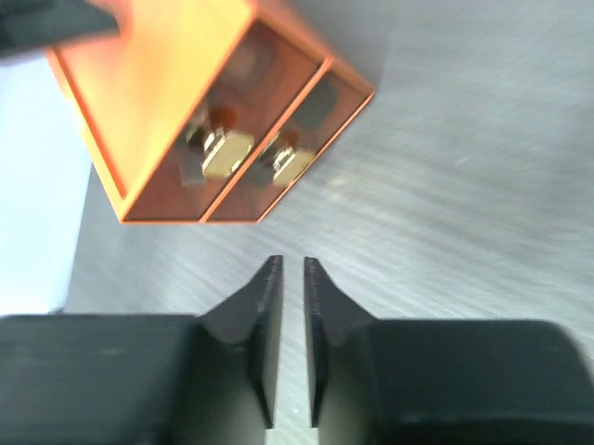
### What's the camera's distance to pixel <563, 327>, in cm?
About 22.2 cm.

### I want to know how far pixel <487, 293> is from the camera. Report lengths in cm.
About 24.6 cm.

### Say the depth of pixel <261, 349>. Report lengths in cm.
About 7.9 cm.

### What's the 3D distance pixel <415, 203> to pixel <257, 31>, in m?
About 0.165 m.

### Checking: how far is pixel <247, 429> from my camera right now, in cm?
About 7.6 cm.

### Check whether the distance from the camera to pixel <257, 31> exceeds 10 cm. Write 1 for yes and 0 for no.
1

